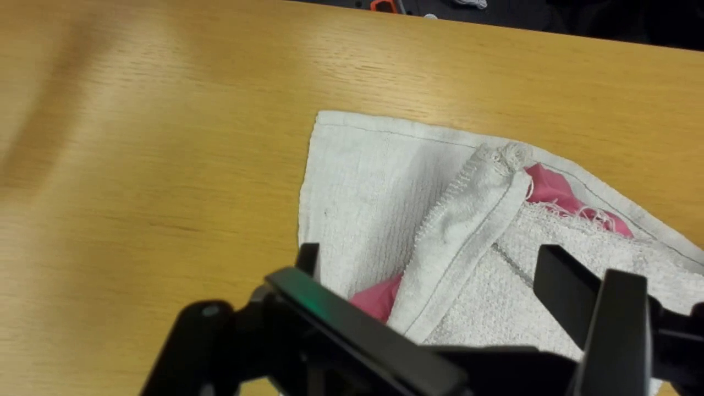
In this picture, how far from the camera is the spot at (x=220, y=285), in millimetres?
The depth is 329 mm.

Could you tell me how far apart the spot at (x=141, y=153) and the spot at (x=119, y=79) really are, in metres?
Close to 0.064 m.

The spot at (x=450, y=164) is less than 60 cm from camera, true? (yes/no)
yes

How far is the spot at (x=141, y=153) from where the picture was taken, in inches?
Depth: 13.0 in.

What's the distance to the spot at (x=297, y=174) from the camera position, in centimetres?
Looks like 33.6 cm.

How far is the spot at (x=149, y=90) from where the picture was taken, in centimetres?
That's 33.2 cm.

